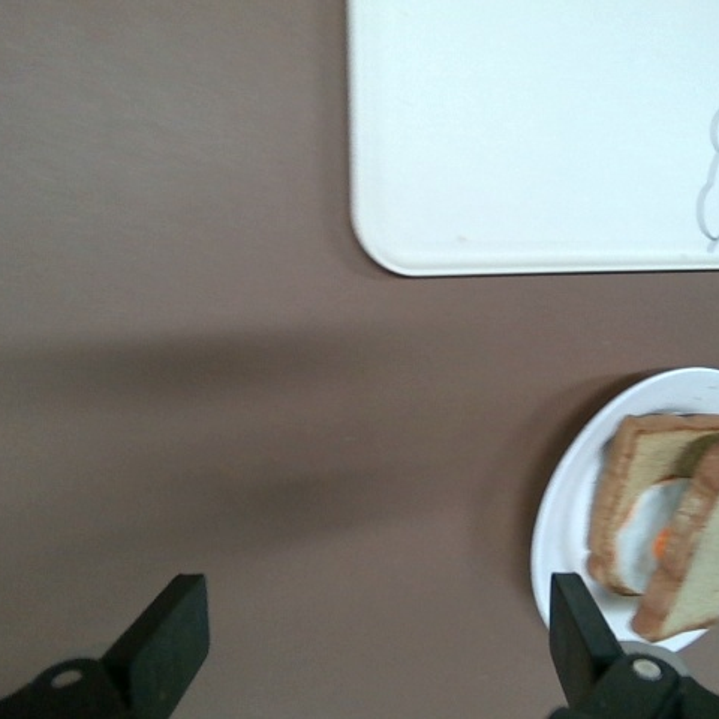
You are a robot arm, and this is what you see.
how much further forward from the jaw tips to the plate at (689, 390)
(in cm) Digits only. -> 23
How far should I advance the hand so its fingertips are level with the fried egg at (643, 535) in cm? Digits only. -> 23
how far to strafe and how far to raise or lower to aim at the plate at (689, 390)
(in cm) Digits only. Count right and down as positive. -> (20, -3)
The fried egg at (643, 535) on the left side of the tool? (Y/N) -> N
